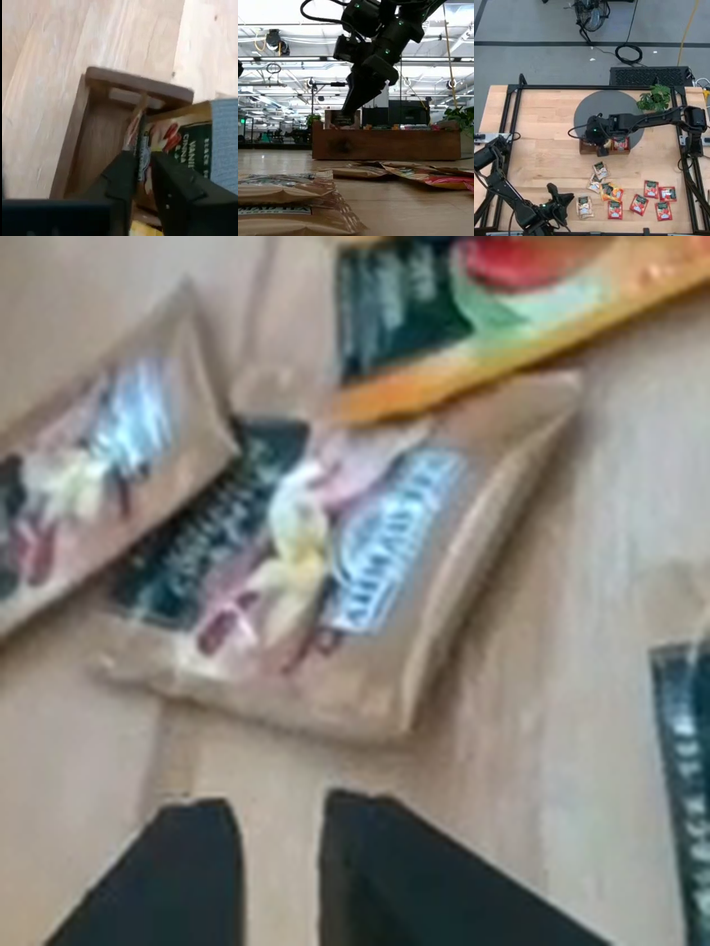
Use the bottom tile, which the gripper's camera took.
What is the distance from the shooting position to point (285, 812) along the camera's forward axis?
21.1cm

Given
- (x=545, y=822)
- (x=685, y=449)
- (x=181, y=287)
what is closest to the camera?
(x=545, y=822)

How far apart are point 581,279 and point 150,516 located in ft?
0.272

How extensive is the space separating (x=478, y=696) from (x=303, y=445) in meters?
0.062

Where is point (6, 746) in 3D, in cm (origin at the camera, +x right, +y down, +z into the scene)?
(-6.2, 2.7, 25.2)

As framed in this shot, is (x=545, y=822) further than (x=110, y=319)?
No

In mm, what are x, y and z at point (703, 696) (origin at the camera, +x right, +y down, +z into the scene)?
(40, 12, 178)

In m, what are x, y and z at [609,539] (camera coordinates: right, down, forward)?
(0.034, -0.007, 0.207)

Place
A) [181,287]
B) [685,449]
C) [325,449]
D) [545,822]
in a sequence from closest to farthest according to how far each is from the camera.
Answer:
[545,822] → [685,449] → [325,449] → [181,287]

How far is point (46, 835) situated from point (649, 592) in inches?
4.09

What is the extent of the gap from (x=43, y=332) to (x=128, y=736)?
0.123 meters

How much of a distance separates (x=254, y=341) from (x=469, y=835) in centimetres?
12.0

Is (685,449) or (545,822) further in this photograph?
(685,449)

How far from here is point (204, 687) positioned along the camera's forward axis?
0.229 meters

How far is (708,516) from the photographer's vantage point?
20.1cm

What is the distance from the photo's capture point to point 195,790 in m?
0.222

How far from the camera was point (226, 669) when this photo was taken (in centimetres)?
22.8

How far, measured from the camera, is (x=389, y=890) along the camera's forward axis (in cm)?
8.8

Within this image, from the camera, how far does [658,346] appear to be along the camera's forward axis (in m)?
0.221

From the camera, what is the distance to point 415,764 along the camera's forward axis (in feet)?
0.668

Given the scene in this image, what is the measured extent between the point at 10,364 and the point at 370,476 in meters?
0.126

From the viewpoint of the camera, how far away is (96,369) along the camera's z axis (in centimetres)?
30.0
